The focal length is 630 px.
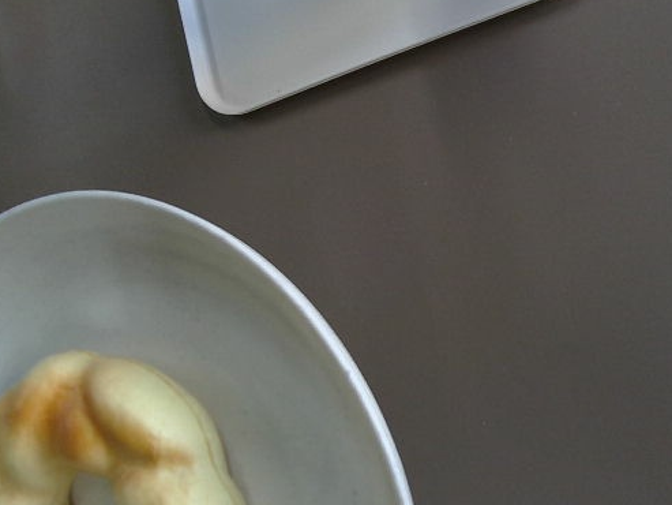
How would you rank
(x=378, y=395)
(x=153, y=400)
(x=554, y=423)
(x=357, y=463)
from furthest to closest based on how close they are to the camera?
1. (x=378, y=395)
2. (x=554, y=423)
3. (x=153, y=400)
4. (x=357, y=463)

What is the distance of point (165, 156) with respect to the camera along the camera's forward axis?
1.672ft

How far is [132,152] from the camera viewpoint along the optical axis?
1.712 ft

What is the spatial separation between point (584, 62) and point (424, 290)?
0.18 m

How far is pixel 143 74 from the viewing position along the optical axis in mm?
519

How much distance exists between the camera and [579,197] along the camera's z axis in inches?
15.33

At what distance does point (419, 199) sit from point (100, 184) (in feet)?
0.90

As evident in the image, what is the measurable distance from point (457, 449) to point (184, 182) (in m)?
0.29

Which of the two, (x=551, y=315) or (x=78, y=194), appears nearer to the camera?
(x=78, y=194)

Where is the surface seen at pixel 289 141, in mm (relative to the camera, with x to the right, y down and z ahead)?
(-34, -82, 467)

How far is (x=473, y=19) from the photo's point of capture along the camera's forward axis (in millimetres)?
411

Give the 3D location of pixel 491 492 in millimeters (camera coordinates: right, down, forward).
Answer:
(101, 155, 408)

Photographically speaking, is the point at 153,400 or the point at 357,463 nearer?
the point at 357,463

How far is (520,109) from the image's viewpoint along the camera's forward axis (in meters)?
0.40

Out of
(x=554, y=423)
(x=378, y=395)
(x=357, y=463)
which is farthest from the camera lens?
(x=378, y=395)

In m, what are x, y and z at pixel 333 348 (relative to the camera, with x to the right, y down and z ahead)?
(-0.001, 0.026, 0.169)

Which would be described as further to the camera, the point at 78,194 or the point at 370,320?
the point at 370,320

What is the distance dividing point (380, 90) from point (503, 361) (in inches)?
7.98

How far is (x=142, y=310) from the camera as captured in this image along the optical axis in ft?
0.66

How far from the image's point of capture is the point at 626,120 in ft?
1.24

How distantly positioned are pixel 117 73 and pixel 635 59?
0.40 meters

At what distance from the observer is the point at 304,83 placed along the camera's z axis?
1.509 feet

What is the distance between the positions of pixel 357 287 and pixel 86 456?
274mm
